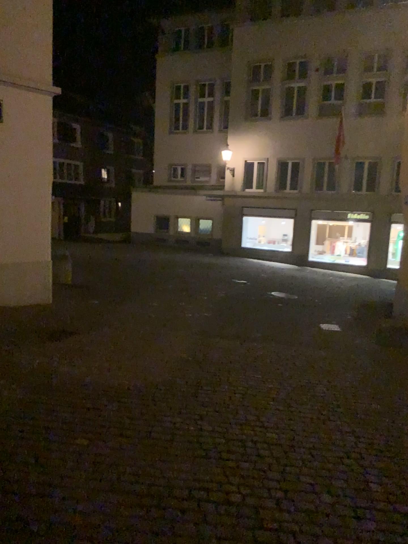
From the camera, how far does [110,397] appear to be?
157 inches

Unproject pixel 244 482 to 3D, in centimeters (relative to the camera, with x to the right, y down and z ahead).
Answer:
(25, 134, 280)

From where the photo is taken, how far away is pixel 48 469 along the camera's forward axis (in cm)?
276

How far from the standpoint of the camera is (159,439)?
10.7 ft

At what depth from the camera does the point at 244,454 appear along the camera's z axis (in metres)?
3.15

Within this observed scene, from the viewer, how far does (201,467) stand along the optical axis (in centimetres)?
293

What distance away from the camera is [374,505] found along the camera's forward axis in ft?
8.79

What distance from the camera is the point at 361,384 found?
4883 millimetres

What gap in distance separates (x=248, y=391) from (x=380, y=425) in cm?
123

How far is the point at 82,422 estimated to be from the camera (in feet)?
11.3

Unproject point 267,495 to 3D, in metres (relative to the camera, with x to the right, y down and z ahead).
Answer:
(0.38, 1.35, 2.68)

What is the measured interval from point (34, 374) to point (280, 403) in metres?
2.37

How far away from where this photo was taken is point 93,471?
2770mm

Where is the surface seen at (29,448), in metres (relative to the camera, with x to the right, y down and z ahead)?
(-1.15, 1.21, 3.00)
